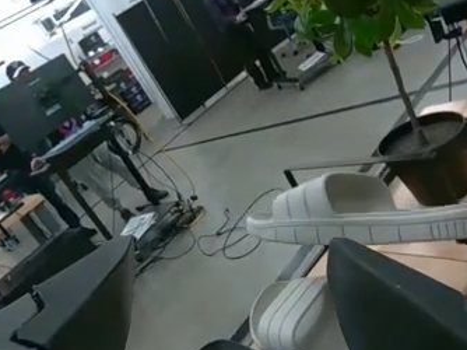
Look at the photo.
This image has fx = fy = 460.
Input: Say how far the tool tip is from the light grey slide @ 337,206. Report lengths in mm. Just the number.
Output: 303
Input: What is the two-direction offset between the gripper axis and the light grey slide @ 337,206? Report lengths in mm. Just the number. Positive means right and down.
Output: (115, 102)
